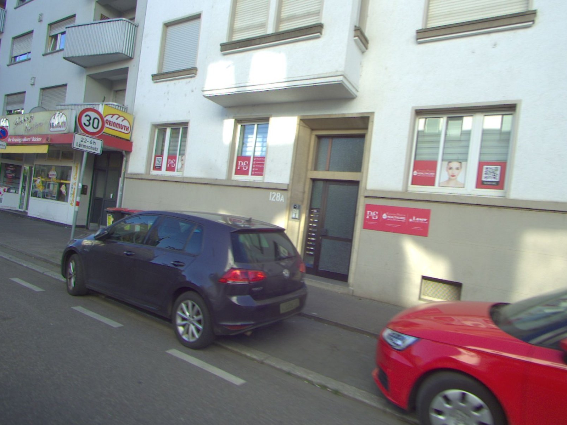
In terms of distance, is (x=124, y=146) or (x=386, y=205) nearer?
(x=386, y=205)

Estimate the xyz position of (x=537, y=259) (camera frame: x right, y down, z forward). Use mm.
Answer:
(4164, 743, 5572)

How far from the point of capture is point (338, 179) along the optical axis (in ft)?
26.4

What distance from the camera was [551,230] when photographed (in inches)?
217

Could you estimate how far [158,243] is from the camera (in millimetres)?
4394

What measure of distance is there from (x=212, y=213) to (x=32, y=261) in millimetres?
4039

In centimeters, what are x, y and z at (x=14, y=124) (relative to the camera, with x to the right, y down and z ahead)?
(-1057, -332, 1425)

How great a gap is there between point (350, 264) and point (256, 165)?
353 cm

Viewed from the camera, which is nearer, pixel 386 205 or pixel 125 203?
pixel 386 205

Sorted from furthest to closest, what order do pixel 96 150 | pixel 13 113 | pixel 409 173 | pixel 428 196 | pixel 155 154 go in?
pixel 13 113 > pixel 155 154 > pixel 96 150 > pixel 409 173 > pixel 428 196

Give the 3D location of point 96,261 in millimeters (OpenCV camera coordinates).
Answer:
(-2544, 651, 4851)

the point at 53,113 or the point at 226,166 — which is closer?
the point at 226,166

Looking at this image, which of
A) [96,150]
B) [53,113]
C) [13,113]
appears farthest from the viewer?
[13,113]

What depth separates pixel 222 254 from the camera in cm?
388

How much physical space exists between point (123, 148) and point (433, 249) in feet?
32.5

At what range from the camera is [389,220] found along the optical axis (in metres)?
6.95

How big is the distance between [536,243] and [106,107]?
41.0 feet

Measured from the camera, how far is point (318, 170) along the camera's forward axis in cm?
865

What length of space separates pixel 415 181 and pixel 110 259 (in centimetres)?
559

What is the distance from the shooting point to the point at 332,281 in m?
8.00

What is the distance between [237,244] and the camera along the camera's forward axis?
3.97 metres

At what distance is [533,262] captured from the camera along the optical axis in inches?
220

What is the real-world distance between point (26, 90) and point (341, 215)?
16.4 meters
